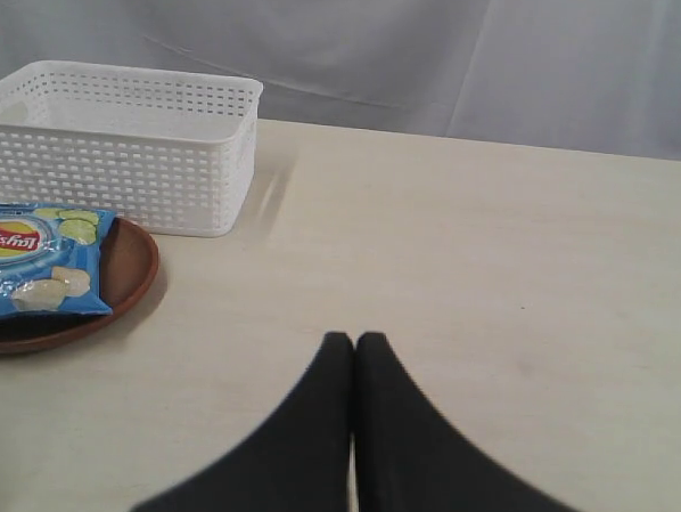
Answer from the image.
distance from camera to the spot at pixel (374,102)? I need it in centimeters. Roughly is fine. 90 centimeters
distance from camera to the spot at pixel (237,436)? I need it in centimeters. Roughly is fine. 31 centimeters
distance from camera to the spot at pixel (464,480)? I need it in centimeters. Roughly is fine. 7 centimeters
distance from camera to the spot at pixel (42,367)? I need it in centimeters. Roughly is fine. 34 centimeters
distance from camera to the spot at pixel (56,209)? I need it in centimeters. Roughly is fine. 40 centimeters
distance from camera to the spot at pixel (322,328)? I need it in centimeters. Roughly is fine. 38 centimeters
